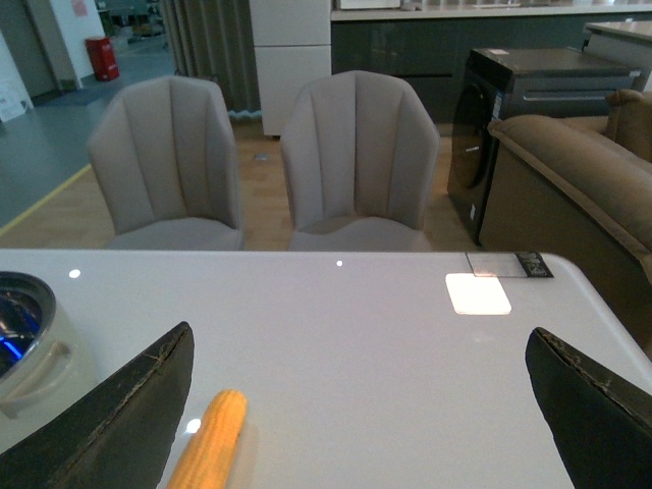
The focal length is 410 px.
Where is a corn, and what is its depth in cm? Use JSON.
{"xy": [202, 468], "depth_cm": 37.1}
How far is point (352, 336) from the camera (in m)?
0.596
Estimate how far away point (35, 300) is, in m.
0.457
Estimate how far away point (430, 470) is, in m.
0.426
